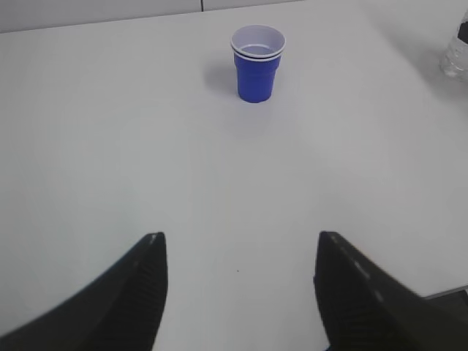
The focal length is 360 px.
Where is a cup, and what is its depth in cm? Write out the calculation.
Pixel: (257, 44)
Edges: (258, 25), (258, 102)
Size in pixels = 102 - 25 = 77 px
Actual size ~ 10.5 cm
Distance from the camera = focal length * actual size / size in pixels = 360 * 10.5 / 77 = 49.1 cm
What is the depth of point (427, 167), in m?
0.453
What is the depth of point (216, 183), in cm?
43.4
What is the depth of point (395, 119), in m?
0.506
